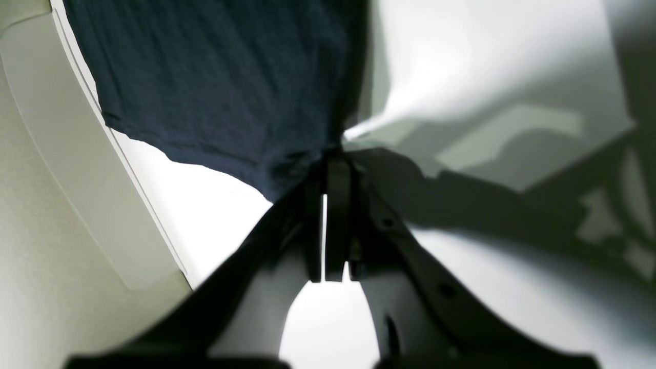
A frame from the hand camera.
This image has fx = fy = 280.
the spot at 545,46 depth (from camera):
7.0 centimeters.
